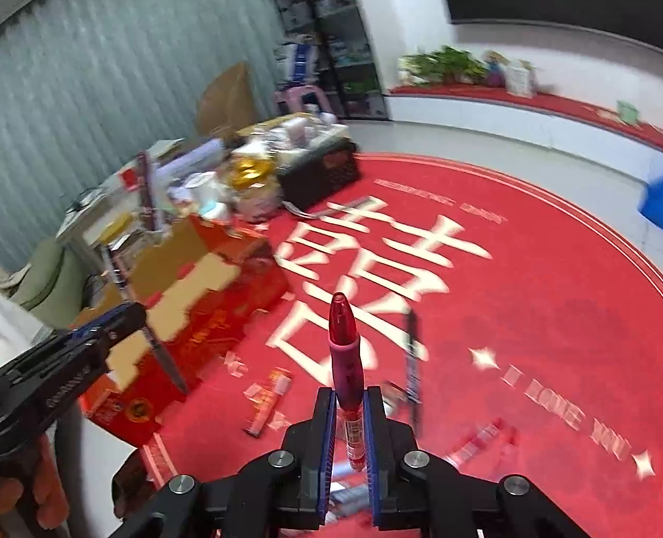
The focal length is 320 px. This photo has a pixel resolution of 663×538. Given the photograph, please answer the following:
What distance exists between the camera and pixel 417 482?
0.064 meters

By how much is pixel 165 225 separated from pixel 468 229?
52.1cm

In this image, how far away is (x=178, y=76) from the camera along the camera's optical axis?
188.9 cm

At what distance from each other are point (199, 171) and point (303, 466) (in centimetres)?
73.3

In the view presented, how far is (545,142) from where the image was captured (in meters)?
1.279

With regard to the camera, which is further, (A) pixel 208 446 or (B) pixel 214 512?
(A) pixel 208 446

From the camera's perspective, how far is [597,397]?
0.639 ft

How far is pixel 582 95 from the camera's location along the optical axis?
1.138 meters

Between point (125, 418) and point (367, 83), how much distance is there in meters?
2.344

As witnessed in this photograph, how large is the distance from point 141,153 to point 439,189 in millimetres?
552

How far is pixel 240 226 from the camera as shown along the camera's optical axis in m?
0.607

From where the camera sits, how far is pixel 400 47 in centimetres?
180.7

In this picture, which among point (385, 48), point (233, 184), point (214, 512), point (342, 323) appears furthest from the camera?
point (385, 48)

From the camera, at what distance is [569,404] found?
20.3 centimetres

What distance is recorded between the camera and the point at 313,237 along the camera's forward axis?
19.57 inches

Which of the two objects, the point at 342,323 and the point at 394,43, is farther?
the point at 394,43

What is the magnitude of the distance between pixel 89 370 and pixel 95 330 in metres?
0.037

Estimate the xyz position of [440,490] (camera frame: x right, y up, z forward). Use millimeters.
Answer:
(25, -50, 58)

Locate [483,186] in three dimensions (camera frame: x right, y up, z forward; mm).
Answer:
(250, 145, 485)

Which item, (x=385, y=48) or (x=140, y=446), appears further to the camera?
(x=385, y=48)

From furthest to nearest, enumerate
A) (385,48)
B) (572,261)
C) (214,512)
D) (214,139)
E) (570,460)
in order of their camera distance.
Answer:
1. (385,48)
2. (214,139)
3. (572,261)
4. (570,460)
5. (214,512)

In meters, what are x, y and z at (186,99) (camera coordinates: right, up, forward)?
(-1.083, 1.306, 2.008)

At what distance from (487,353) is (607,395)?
0.427 ft
